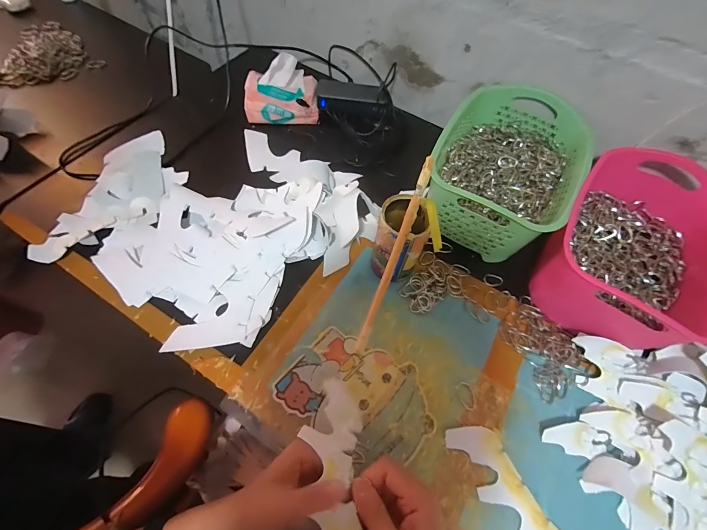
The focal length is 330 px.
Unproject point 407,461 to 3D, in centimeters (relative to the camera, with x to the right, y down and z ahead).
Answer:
(6.1, 22.4, 37.5)

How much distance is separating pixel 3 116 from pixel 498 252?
32.98 inches

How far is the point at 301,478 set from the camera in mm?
292

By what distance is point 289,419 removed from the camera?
1.275ft

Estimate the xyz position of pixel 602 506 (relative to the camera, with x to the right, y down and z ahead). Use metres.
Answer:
(0.280, 0.270, 0.370)

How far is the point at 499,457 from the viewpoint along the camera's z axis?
383 mm

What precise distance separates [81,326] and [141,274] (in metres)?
0.895

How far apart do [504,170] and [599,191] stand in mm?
153

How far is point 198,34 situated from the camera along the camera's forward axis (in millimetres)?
863

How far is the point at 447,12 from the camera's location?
1.686ft

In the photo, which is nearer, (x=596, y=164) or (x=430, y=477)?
(x=430, y=477)

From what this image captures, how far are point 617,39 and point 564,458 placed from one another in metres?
0.540

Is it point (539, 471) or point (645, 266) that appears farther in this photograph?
point (645, 266)

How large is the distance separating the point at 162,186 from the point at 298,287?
0.897 feet

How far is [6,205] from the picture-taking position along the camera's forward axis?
50.6 centimetres

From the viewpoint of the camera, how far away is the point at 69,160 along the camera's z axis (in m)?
0.563

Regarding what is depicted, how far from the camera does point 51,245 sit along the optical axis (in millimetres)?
476

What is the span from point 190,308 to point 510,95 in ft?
1.958

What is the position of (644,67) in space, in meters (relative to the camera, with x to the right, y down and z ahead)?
(0.393, -0.267, 0.445)

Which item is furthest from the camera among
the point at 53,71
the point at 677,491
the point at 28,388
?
the point at 28,388

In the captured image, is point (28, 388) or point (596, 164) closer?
point (596, 164)

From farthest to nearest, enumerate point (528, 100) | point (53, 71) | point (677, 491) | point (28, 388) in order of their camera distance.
point (28, 388), point (53, 71), point (528, 100), point (677, 491)

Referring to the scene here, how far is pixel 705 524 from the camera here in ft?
1.158
